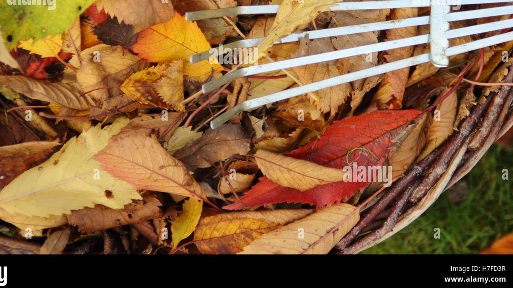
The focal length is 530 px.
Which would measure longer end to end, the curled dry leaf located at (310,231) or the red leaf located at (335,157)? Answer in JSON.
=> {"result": "red leaf"}
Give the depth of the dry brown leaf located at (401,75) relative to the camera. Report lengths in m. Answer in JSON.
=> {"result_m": 0.335}
